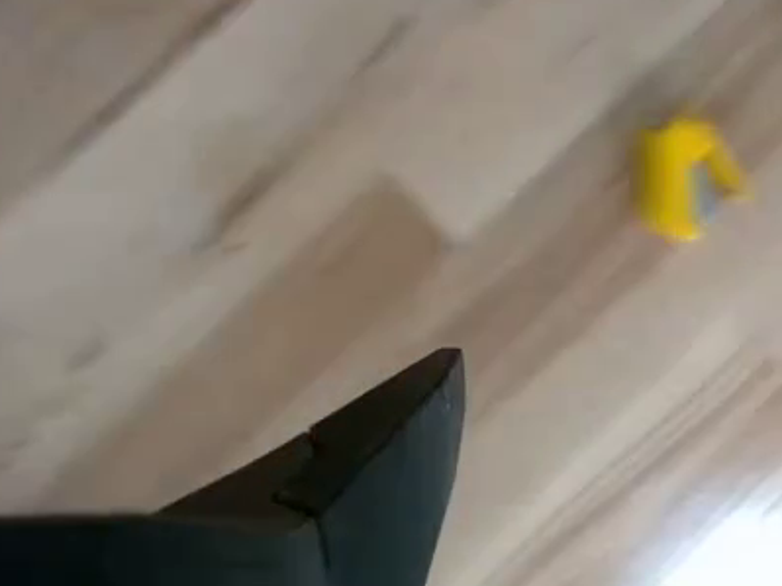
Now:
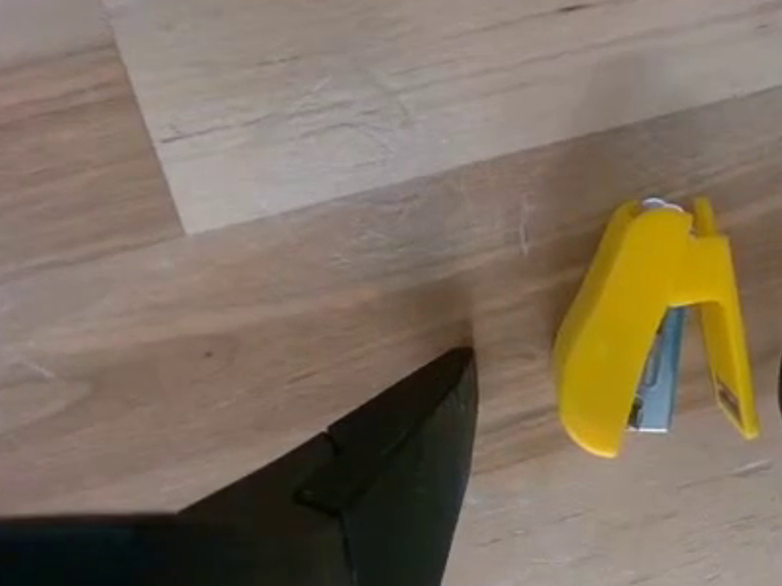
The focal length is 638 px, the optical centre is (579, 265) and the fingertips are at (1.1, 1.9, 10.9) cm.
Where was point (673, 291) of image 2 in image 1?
[692, 153]
